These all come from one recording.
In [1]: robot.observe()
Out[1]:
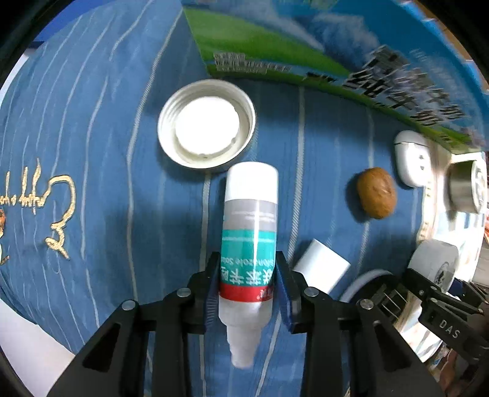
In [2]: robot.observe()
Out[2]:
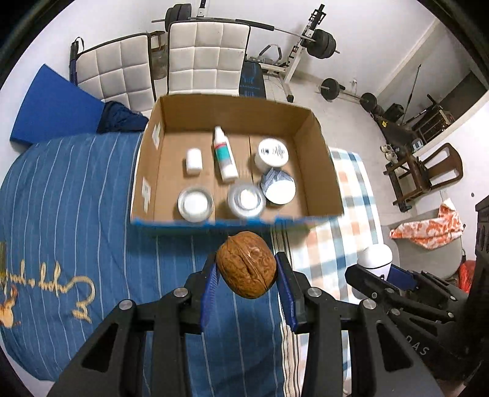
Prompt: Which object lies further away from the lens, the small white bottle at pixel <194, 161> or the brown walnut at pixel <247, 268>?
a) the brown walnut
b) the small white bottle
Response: b

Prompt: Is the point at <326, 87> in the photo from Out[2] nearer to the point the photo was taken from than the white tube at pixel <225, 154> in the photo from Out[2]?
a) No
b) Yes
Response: a

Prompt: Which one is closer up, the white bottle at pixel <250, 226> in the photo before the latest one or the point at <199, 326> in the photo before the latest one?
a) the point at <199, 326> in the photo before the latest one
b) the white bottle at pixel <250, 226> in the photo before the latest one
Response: a

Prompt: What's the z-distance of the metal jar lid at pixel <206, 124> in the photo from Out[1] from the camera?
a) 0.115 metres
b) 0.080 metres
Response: a

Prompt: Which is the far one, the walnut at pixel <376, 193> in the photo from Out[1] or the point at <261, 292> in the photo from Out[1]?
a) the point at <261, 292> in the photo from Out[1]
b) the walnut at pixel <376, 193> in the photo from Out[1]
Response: b

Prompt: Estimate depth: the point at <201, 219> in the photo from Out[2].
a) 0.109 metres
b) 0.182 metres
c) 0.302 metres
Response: c

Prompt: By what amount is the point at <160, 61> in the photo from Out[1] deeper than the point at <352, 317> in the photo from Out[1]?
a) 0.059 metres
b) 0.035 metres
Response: a

